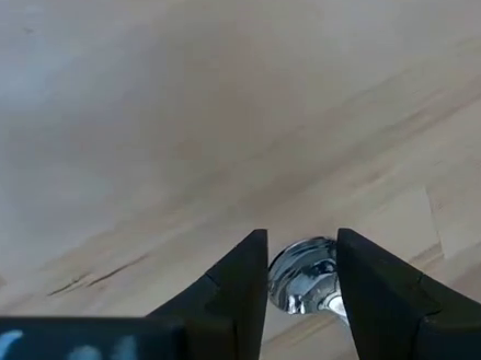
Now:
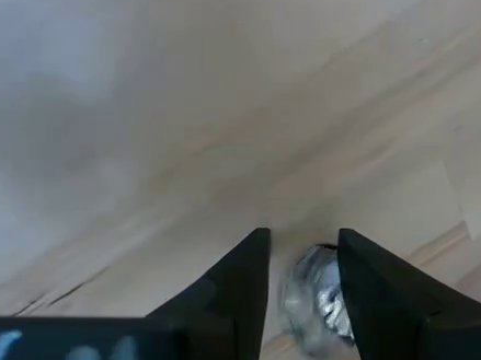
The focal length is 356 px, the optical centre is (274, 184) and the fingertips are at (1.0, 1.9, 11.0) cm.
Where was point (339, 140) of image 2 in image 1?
[341, 168]
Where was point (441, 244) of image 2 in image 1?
[420, 261]
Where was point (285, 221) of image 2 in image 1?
[290, 230]
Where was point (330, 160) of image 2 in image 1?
[332, 184]
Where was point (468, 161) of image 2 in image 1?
[444, 193]
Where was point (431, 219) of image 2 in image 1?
[413, 238]
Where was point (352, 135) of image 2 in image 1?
[352, 165]
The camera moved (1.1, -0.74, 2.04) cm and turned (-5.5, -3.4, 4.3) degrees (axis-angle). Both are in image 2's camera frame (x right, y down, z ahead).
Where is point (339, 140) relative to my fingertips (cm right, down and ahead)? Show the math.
Same point in image 1: (341, 168)
Lens distortion: small
With the camera's turn undone = (341, 168) rotated by (5.5, 3.4, -4.3) degrees = (361, 127)
Disparity in x = 361 - 339 = 22 px
Pixels from centre = 361 - 274 = 87 px
Depth = (focal length * move right - pixels from centre * move ahead) / disparity = (356 * 1.1 - 87 * 2.04) / 22 = (391.6 - 177.48) / 22 = 214.12 / 22 = 9.7 cm
Right of the camera = (x - centre x) * depth / focal length = (339 - 274) * 9.7 / 356 = 1.8 cm
Down from the camera = (y - centre y) * depth / focal length = (140 - 184) * 9.7 / 356 = -1.2 cm
From the fingertips = (right, down, depth) - fingertips = (1.8, -1.2, 9.7) - (1.0, 1.9, 11.0) = (0.8, -3.1, -1.3) cm
Between the fingers? no
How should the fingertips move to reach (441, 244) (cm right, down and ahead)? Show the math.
Same point in image 1: (420, 261)
Lens distortion: small
With the camera's turn undone = (420, 261) rotated by (5.5, 3.4, -4.3) degrees = (447, 215)
Disparity in y = 215 - 244 = -29 px
Pixels from centre = 215 - 184 = 31 px
Depth = (focal length * move down - pixels from centre * move ahead) / disparity = (356 * (-0.74) - 31 * 2.04) / (-29) = (-263.44 - 63.24) / (-29) = -326.68 / (-29) = 11.3 cm
Right of the camera = (x - centre x) * depth / focal length = (441 - 274) * 11.3 / 356 = 5.3 cm
Down from the camera = (y - centre y) * depth / focal length = (244 - 184) * 11.3 / 356 = 1.9 cm
From the fingertips = (right, down, depth) - fingertips = (5.3, 1.9, 11.3) - (1.0, 1.9, 11.0) = (4.3, 0.0, 0.3) cm
Between the fingers? maybe
